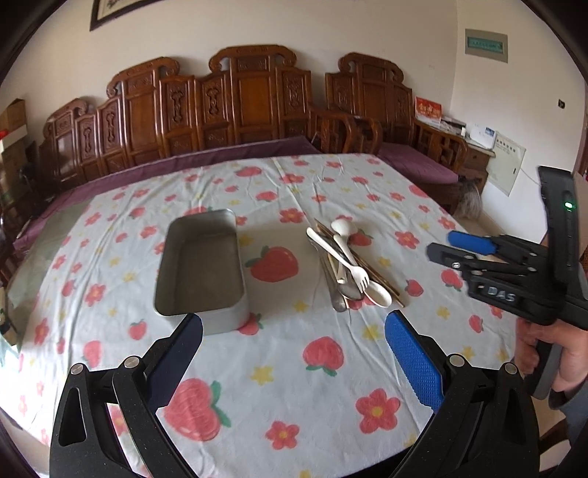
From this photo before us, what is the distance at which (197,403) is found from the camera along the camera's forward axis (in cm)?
19.6

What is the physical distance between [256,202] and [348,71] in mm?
1271

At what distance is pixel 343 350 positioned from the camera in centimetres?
25.5

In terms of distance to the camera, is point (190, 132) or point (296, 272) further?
point (190, 132)

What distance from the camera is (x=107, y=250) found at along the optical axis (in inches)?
14.67

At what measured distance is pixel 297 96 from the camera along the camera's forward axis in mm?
1125

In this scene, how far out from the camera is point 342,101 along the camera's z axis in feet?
3.90

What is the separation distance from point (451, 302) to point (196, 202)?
0.57m

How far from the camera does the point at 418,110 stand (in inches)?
50.59

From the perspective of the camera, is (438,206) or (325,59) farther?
(325,59)

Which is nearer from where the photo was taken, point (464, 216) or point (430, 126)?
point (430, 126)

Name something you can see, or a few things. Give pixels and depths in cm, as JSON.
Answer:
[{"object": "white fork", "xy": [334, 252], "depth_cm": 35.7}, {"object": "empty metal tin", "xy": [200, 268], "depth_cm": 34.7}, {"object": "flowered tablecloth", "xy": [294, 368], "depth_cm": 23.9}]

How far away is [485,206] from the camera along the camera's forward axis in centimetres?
131.7

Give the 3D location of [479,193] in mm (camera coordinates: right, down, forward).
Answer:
(1485, -450, 1311)

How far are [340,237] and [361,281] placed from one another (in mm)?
90

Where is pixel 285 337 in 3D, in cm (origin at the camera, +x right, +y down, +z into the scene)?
(-1.0, 10.9, 26.9)

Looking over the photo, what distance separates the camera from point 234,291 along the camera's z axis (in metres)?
0.32

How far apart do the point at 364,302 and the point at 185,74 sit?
4.833 feet
